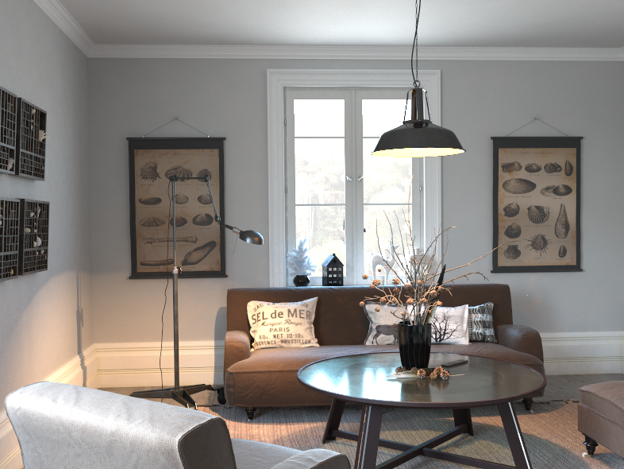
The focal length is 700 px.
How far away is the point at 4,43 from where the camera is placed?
3.72 meters

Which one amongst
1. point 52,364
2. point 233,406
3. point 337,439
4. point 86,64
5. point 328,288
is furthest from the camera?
point 86,64

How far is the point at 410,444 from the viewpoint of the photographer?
4.06 meters

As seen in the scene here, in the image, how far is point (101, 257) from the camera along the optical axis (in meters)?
5.67

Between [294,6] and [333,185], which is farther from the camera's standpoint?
[333,185]

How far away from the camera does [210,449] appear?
1.78m

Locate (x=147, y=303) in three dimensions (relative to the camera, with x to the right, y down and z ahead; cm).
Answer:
(-134, 56, 570)

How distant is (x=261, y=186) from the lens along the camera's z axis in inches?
227

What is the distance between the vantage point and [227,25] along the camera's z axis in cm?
512

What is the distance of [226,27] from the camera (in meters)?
5.16

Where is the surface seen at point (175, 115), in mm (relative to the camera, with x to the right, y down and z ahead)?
(-1095, -953, 5661)

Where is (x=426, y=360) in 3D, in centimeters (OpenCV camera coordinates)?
(61, 67, 373)

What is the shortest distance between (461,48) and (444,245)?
162 centimetres

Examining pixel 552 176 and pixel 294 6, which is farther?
pixel 552 176

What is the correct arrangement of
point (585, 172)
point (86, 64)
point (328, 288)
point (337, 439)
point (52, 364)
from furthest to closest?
point (585, 172) > point (86, 64) > point (328, 288) > point (52, 364) > point (337, 439)

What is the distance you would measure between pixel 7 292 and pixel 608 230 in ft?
15.6

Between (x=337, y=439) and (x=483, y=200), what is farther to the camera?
(x=483, y=200)

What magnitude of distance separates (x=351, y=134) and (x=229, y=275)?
1543 mm

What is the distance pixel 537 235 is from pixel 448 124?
1.20 m

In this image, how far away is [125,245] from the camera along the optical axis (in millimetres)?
5685

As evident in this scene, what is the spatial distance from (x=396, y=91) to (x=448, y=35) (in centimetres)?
65

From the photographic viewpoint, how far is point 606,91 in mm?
6022

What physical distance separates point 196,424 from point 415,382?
6.50 feet
